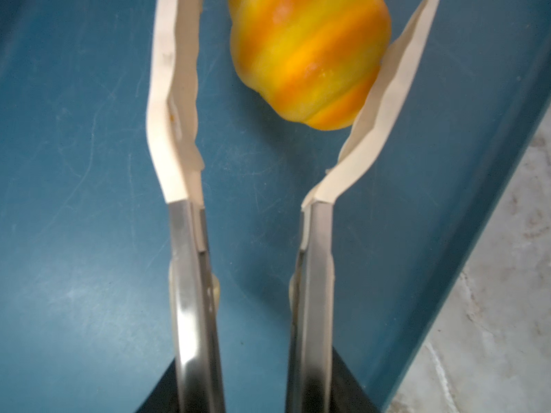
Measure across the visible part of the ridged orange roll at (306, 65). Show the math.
Actual span: about 5.8 cm
Opposite edges: (234, 65), (380, 65)
Span in the image = 380 - 234 = 146 px
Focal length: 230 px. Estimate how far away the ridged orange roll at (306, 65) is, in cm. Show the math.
Distance = focal length * actual span / span in the image = 230 * 5.8 / 146 = 9.1 cm
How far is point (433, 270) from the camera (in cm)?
13.4
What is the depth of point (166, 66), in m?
0.072
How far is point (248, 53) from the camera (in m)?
0.093
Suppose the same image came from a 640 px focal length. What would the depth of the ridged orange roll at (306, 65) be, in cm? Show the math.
Distance = focal length * actual span / span in the image = 640 * 5.8 / 146 = 25.4 cm
